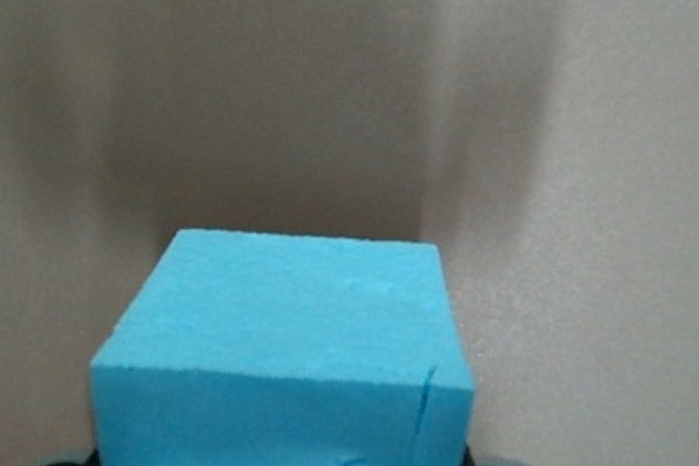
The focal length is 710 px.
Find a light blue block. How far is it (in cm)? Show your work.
Location: (283, 380)
Opposite edges: (98, 418), (466, 418)
Apparent size = 466 - 98 = 368 px
Actual size ≈ 5.7 cm
Depth = focal length * actual size / apparent size = 710 * 5.7 / 368 = 11.0 cm
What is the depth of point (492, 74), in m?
0.171
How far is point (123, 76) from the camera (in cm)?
17.8
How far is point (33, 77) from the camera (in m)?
0.180
